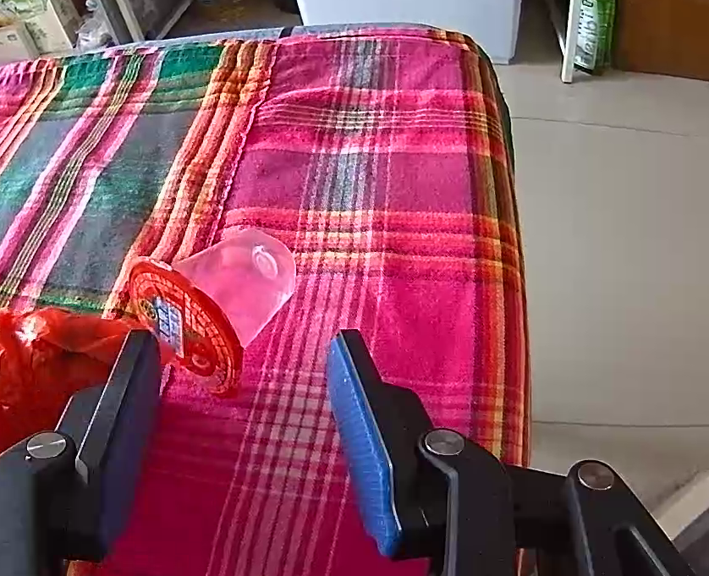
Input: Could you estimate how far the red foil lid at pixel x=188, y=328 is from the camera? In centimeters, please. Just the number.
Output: 13.6
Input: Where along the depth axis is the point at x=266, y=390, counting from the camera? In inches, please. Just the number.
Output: 6.2
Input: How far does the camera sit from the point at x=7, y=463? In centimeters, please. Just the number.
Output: 6.6
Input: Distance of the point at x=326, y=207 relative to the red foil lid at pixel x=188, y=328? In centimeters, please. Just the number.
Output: 8.1
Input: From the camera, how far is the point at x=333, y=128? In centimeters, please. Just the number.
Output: 22.3
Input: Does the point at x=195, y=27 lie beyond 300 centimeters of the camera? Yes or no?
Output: no
